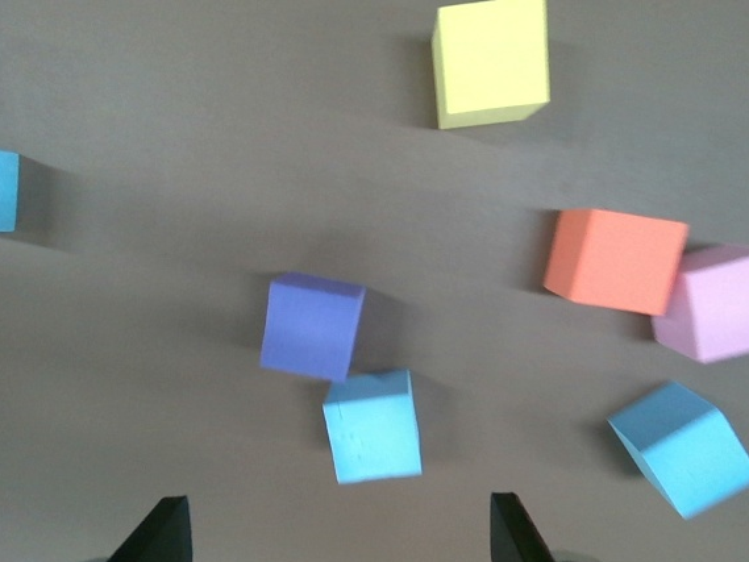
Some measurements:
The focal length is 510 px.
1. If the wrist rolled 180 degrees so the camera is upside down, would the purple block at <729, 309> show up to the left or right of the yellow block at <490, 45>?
Left.
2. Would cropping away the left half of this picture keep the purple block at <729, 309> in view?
Yes.
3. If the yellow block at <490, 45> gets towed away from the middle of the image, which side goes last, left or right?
Left.
